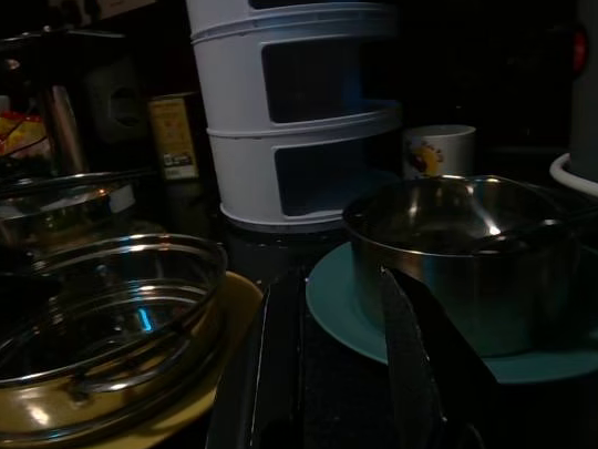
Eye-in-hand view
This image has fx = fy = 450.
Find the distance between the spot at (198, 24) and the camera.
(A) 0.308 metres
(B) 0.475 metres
(B) 0.475 metres
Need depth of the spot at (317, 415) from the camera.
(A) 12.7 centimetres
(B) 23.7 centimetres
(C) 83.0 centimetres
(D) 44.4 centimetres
(B) 23.7 centimetres
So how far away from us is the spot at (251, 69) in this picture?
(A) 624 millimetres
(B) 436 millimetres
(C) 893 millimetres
(B) 436 millimetres
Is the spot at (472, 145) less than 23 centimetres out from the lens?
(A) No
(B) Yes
(A) No
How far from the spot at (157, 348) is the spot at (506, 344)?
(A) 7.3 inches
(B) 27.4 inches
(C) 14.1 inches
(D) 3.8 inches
(A) 7.3 inches
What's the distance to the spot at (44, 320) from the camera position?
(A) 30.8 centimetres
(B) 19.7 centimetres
(A) 30.8 centimetres
